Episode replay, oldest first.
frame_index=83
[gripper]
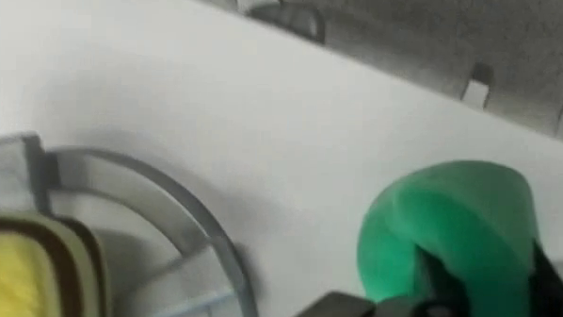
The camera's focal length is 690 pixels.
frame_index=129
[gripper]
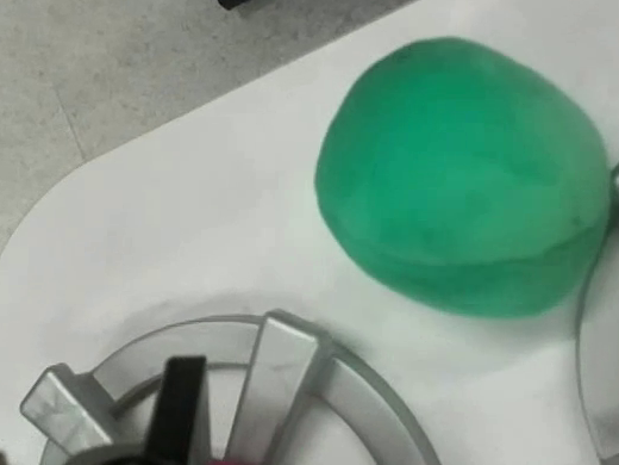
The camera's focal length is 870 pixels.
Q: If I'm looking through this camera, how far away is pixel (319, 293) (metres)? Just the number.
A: 0.243
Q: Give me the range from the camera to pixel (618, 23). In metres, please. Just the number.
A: 0.221
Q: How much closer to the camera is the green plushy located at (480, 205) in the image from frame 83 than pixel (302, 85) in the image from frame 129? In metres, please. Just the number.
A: 0.094
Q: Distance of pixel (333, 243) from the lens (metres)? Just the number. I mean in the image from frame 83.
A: 0.232
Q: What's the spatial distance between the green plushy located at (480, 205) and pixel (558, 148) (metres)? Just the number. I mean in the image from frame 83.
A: 0.074
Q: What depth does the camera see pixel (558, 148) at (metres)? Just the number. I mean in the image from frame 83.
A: 0.213
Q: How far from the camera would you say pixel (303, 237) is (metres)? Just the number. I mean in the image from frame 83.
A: 0.234
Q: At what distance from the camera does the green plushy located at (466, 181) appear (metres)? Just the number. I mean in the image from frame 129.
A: 0.168
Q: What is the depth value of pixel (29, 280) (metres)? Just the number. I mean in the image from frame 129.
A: 0.273
